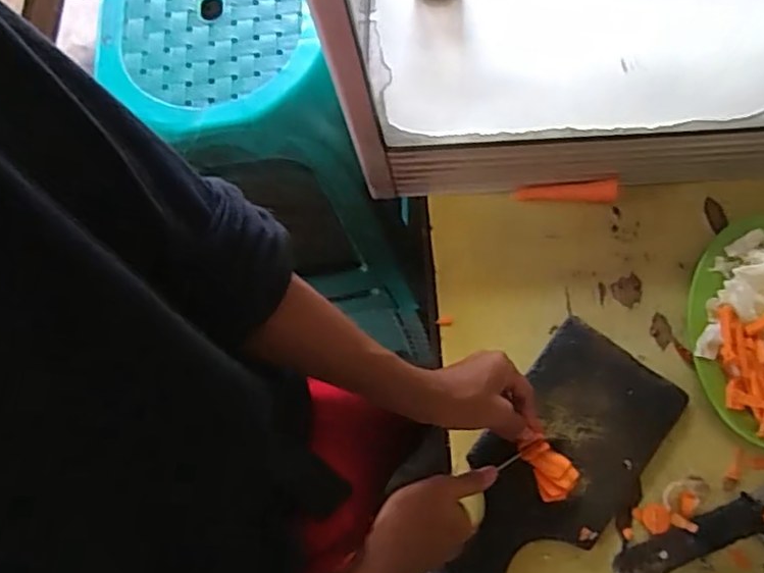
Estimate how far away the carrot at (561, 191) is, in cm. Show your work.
Endpoints: (517, 199), (620, 189)
Physical size ≈ 11.4 cm
Size in pixels = √((620 - 517)² + (199 - 189)²) = 103 px
Focal length ≈ 640 px
Depth = focal length × physical size / size in pixels = 640 × 11.4 / 103 = 70.8 cm
